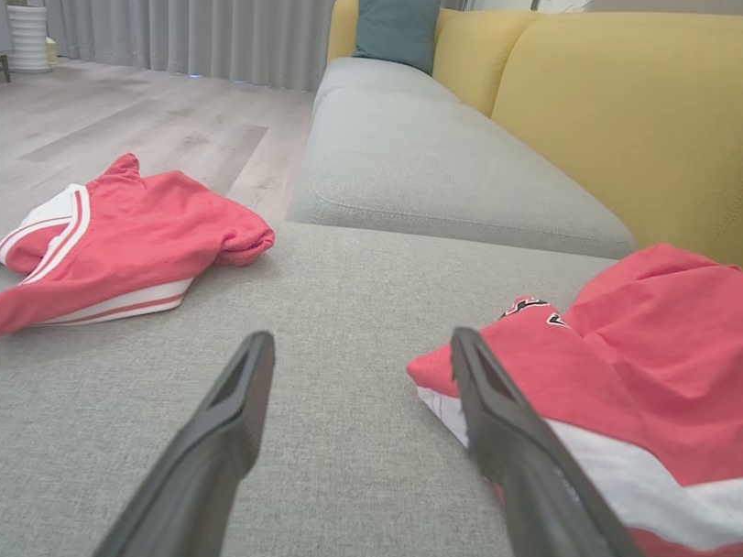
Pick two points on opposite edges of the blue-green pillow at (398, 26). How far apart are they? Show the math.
True size ≈ 43.3 cm
Endpoints: (358, 21), (434, 31)
Size in pixels = √((434 - 358)² + (31 - 21)²) = 77 px
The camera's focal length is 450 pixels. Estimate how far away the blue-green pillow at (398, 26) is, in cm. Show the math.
Distance = focal length × true size / size in pixels = 450 × 43.3 / 77 = 253.1 cm
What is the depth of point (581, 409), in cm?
20.1
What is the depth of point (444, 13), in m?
2.523
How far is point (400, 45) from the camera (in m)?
2.483
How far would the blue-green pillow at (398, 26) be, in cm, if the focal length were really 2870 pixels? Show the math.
Distance = focal length × true size / size in pixels = 2870 × 43.3 / 77 = 1613.9 cm
